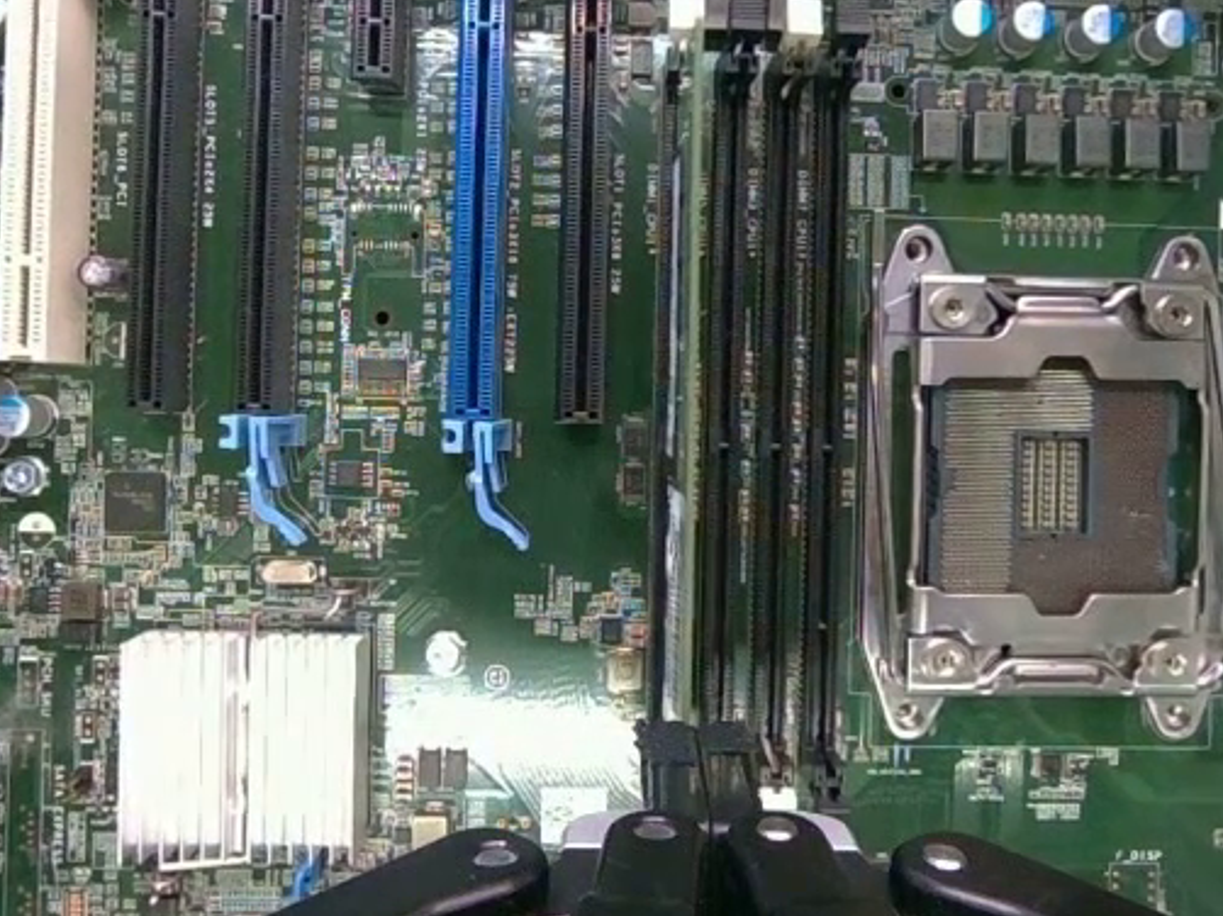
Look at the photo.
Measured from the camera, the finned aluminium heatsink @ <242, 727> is 7.2 inches away.
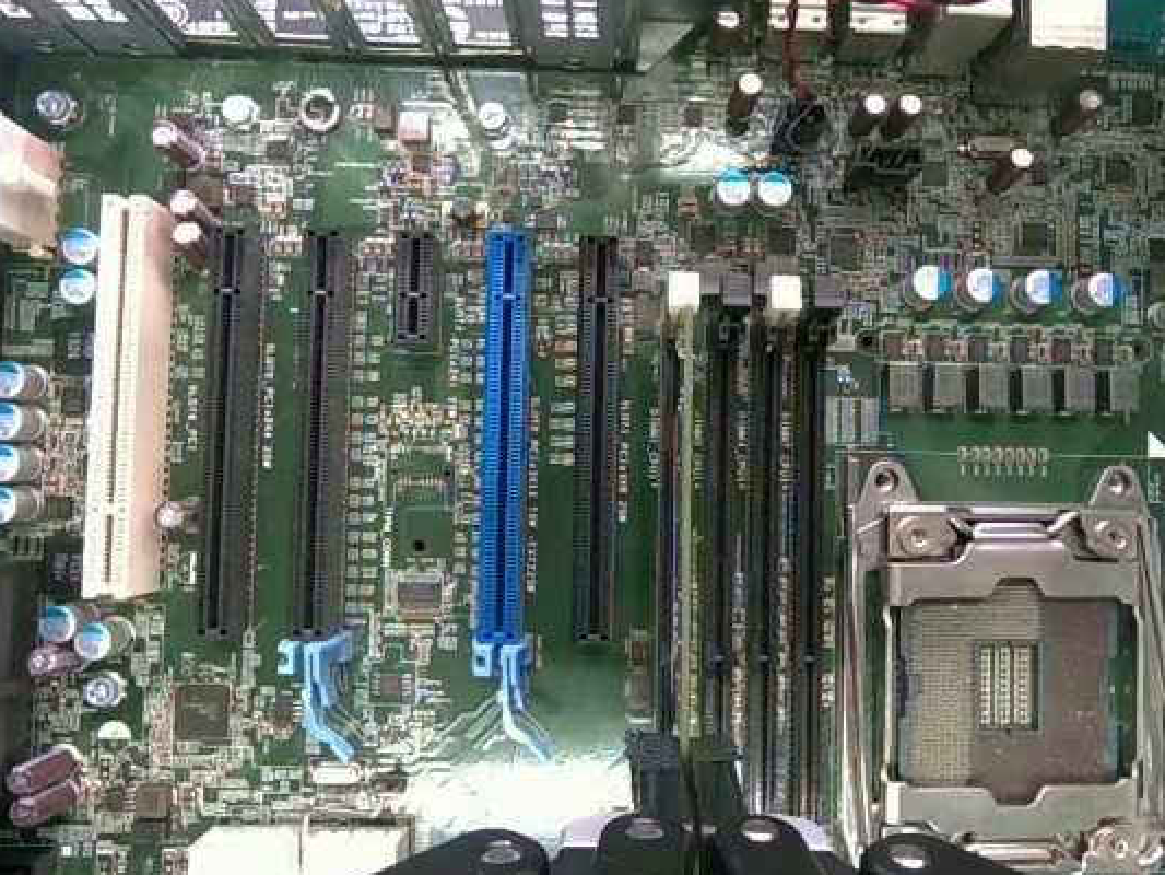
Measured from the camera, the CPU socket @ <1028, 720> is 7.9 inches away.
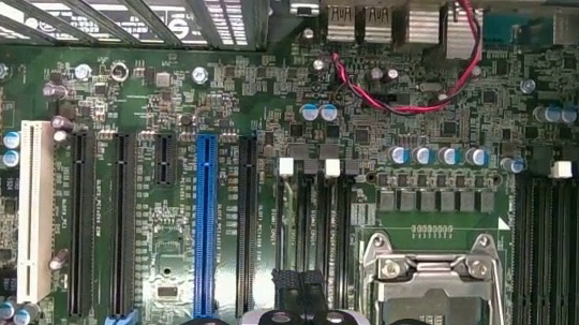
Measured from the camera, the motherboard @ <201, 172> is 8.3 inches away.
